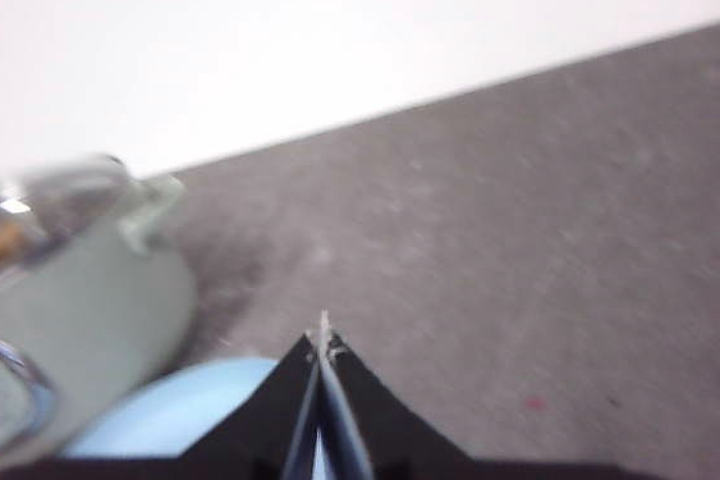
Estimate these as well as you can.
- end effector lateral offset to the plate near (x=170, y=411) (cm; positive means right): -9.7
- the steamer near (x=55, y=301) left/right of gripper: left
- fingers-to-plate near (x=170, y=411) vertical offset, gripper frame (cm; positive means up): -17.1
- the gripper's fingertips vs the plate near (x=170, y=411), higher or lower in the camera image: higher
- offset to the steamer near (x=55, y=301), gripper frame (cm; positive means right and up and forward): (-15.9, -9.1, 19.5)
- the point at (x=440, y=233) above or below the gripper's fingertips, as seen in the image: above
